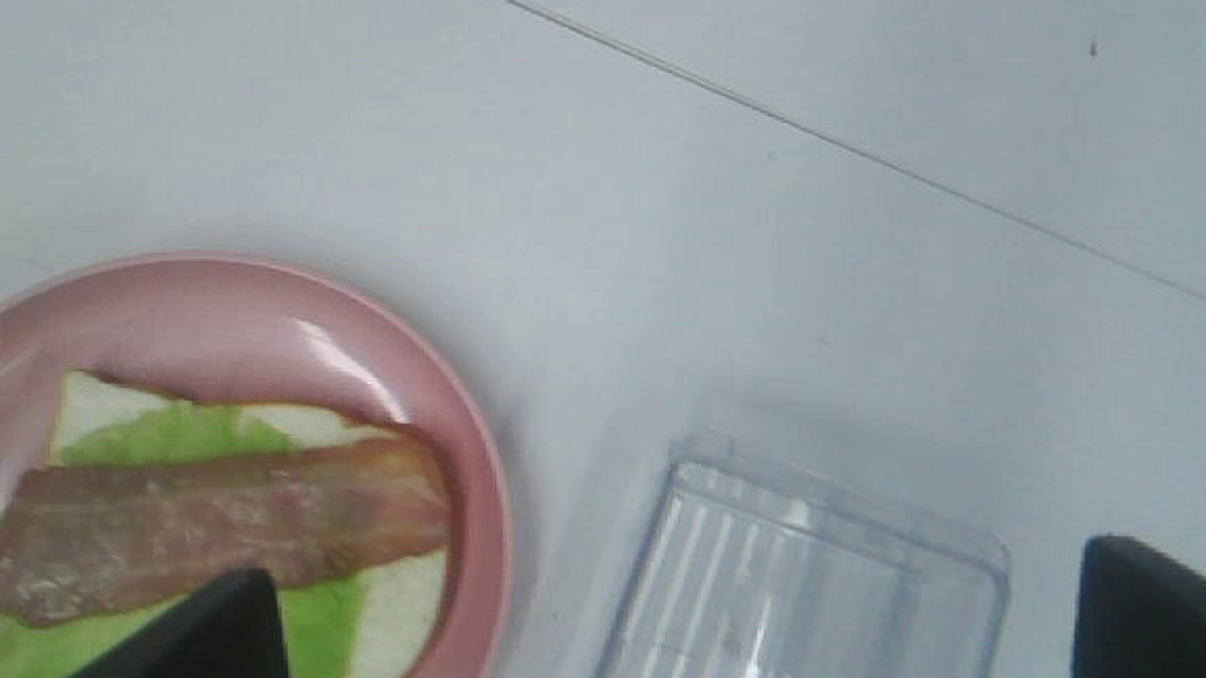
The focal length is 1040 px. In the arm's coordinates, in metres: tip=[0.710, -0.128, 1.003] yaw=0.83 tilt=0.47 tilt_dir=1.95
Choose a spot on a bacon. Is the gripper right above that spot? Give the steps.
Bacon: pixel (99, 539)
Spot straight below the gripper: (497, 487)
Gap right in the picture ≈ -0.122 m
Gap up in the picture ≈ -0.014 m
Picture right, in the arm's axes = (cos(yaw), sin(yaw)) = (cos(0.83), sin(0.83)) = (0.675, 0.738)
Picture up, in the arm's axes = (-sin(yaw), cos(yaw)) = (-0.738, 0.675)
Move = gap right · picture right + gap up · picture up = -0.122 · (0.675, 0.738) + (-0.014) · (-0.738, 0.675) = (-0.072, -0.099) m
Target = tip + move = (0.710, -0.128) + (-0.072, -0.099) = (0.638, -0.227) m
Length of the move = √((-0.072)² + (-0.099)²) = 0.122 m
Lined up (within 0.02 m)? 0.122 ≥ 0.02, so no
